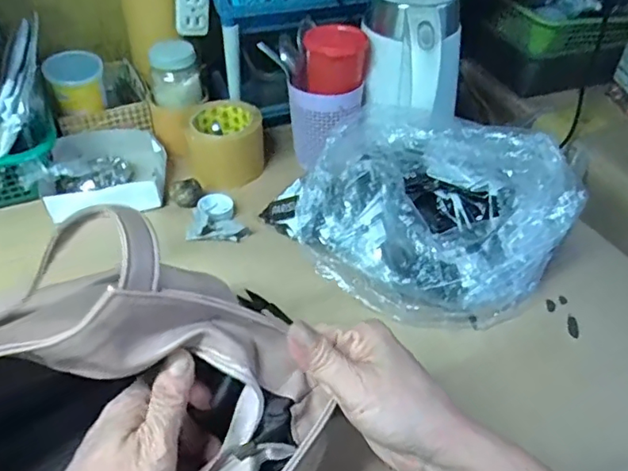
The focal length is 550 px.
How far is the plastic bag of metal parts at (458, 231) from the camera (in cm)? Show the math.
Opposite edges: (295, 210), (583, 208)
Real size ≈ 29.6 cm
Size in pixels = √((583 - 295)² + (210 - 208)²) = 288 px
Depth = focal length × real size / size in pixels = 550 × 29.6 / 288 = 56.5 cm
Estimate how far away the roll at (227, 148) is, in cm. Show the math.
Opposite edges: (224, 100), (224, 190)
Real size ≈ 11.9 cm
Size in pixels = 190 - 100 = 90 px
Depth = focal length × real size / size in pixels = 550 × 11.9 / 90 = 72.7 cm
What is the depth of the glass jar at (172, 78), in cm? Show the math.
Opposite edges: (175, 38), (175, 108)
Real size ≈ 9.2 cm
Size in pixels = 108 - 38 = 70 px
Depth = focal length × real size / size in pixels = 550 × 9.2 / 70 = 72.3 cm
